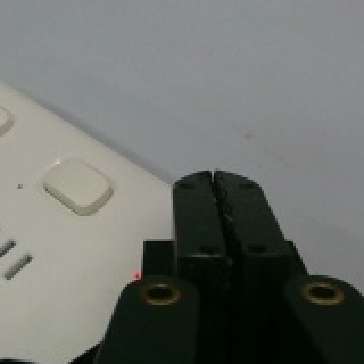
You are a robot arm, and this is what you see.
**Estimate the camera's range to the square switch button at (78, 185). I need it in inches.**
4.9 inches.

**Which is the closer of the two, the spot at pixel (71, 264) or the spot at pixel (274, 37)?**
The spot at pixel (71, 264).

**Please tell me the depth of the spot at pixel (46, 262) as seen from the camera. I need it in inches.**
4.5 inches.

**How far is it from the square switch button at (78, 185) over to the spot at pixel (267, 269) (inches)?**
2.6 inches.

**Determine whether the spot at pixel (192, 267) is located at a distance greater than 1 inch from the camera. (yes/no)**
Yes.

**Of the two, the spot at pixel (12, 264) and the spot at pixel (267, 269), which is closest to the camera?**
The spot at pixel (267, 269).

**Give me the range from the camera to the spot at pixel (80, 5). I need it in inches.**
9.4 inches.

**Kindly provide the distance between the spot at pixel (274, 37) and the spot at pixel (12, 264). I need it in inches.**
6.0 inches.

